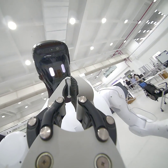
How far off is pixel (128, 8) from whoever took this picture? Answer: Maybe 4.27 metres.
distance camera pixel (106, 89) Answer: Around 0.44 metres.
I wonder if pixel (133, 96) is further away from the camera than pixel (143, 100). Write 1 for yes and 0 for no. Answer: 1
Need the farther of pixel (14, 36) and pixel (136, 72) from the camera. Answer: Probably pixel (136, 72).
Find the distance between pixel (29, 85) and the camera. Answer: 4.92 metres or so.
Could you work out the distance between pixel (29, 85) and pixel (14, 36)? Answer: Somewhere around 3.24 metres.
how far is it pixel (128, 8) to pixel (143, 100) Answer: Best guess: 5.26 metres.
How far off is pixel (106, 89) from pixel (136, 72)? Answer: Roughly 7.67 metres.
